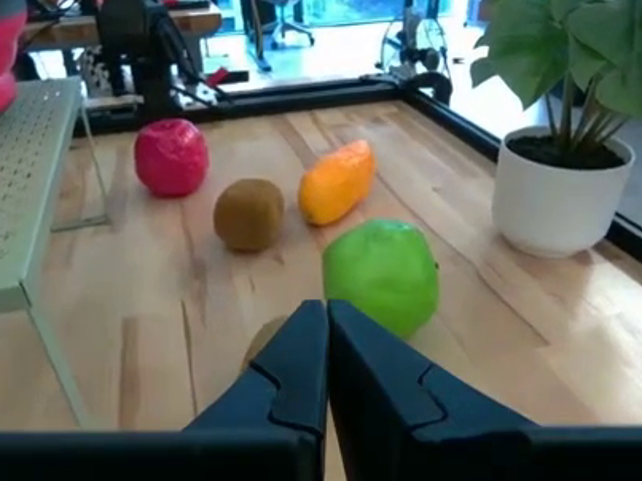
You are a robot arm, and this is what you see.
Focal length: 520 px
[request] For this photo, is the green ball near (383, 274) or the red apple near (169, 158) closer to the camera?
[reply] the green ball
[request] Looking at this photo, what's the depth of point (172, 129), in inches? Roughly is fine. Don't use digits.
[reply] twenty inches
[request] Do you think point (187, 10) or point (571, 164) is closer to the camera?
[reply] point (571, 164)
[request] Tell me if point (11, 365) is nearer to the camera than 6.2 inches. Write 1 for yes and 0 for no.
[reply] 0
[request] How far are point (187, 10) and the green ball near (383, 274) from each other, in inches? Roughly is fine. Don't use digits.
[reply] sixty-three inches
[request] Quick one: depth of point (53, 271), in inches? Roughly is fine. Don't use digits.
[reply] seventeen inches
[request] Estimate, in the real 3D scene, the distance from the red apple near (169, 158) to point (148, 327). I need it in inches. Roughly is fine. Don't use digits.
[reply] eight inches
